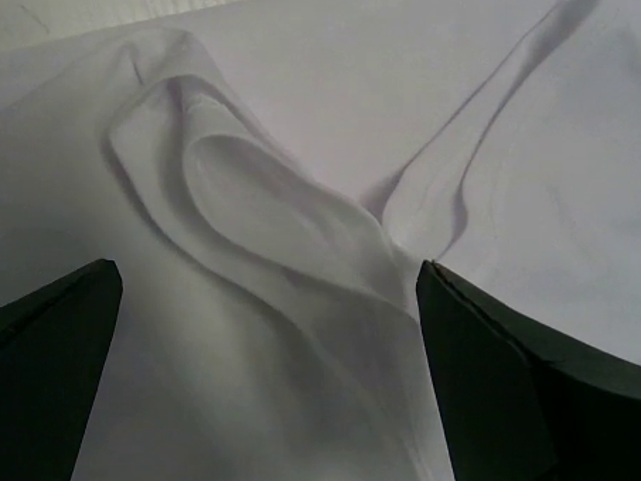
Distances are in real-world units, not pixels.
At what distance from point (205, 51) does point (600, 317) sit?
6.83 inches

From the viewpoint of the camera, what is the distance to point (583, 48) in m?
0.204

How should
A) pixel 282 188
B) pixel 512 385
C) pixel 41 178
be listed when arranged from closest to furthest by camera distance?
pixel 512 385 < pixel 41 178 < pixel 282 188

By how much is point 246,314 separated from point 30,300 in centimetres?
7.5

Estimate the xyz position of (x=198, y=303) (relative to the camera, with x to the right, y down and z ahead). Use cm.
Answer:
(-3.7, 1.9, 16.8)

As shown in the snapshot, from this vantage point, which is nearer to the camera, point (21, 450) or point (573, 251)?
point (21, 450)

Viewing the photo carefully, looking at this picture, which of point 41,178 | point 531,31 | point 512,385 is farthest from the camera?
point 531,31

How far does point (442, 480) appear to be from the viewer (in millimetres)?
201

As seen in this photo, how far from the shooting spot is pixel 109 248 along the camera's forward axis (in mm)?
159

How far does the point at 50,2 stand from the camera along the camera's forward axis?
0.148m

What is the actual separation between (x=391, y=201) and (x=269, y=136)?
0.046 meters

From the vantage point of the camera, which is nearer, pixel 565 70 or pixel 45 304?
pixel 45 304

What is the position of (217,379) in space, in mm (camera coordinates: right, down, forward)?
(-32, 43, 173)

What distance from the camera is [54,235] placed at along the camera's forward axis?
15.4cm

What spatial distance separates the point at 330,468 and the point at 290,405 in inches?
1.05

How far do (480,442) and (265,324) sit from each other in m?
0.085

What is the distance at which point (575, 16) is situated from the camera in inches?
7.94

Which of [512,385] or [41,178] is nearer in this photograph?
[512,385]

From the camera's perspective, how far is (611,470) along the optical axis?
0.212 feet

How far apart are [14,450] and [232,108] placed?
0.109 m

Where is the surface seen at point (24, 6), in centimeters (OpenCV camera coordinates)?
(-8.2, -6.5, 14.6)

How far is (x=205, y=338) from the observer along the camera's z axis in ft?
0.559

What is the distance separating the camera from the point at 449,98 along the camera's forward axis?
18.9 centimetres
